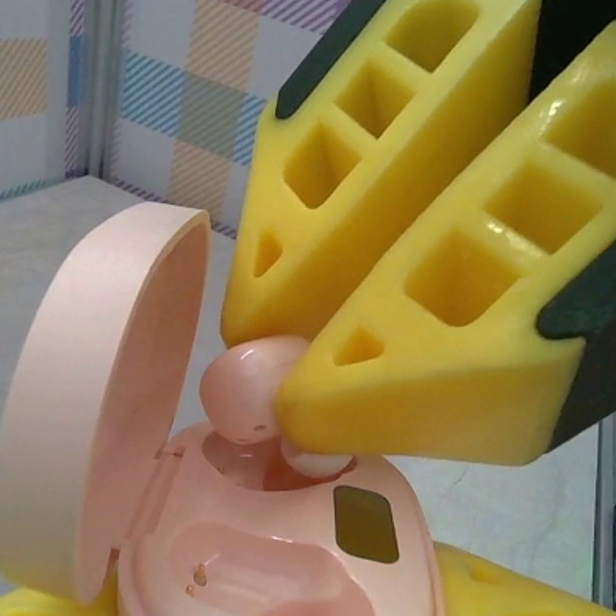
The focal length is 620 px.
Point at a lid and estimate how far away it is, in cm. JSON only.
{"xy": [103, 361], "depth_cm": 6.3}
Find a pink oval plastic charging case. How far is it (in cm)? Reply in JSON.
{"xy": [277, 607], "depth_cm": 7.3}
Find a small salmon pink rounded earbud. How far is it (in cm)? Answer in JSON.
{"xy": [239, 385], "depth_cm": 8.2}
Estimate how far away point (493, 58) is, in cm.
8.0
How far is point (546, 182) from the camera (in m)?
0.070
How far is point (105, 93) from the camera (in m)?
0.819
